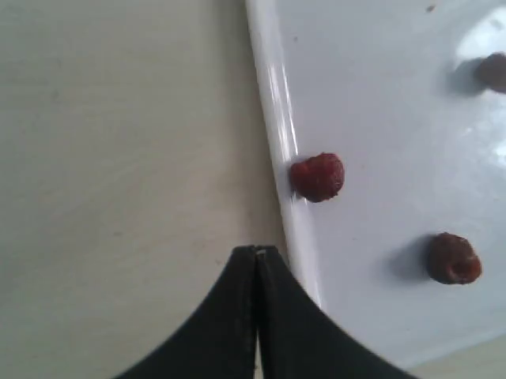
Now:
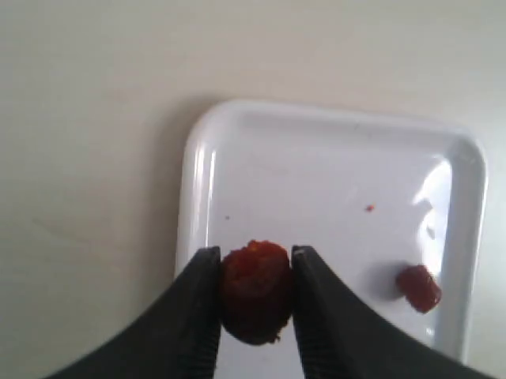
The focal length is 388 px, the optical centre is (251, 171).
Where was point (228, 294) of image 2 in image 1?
moved
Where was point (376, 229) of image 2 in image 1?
[442, 27]
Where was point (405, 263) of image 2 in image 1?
[479, 58]
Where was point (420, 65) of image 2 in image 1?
out of view
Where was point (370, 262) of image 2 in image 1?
[443, 63]
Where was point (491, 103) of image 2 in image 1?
out of view
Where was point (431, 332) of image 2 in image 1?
out of view
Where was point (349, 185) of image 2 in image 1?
out of view
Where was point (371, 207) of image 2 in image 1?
[433, 5]
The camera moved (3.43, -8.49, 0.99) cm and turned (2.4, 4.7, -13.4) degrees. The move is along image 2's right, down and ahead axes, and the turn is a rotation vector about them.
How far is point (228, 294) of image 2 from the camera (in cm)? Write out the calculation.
Match in image 1: it moved, so can't triangulate
Depth: about 10.2 cm
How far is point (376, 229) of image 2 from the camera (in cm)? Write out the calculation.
Match in image 1: (442, 27)
Lens distortion: small
Corrected for the turn = (442, 27) rotated by (-2.4, -4.7, 13.4) degrees = (427, 92)
Parallax in y = 92 - 229 = -137 px
Pixels from centre = 92 - 171 = -79 px
Depth = (focal length * move down - pixels from centre * move ahead) / parallax = (388 * (-8.49) - (-79) * 0.99) / (-137) = (-3294.12 - (-78.21)) / (-137) = -3215.91 / (-137) = 23.5 cm
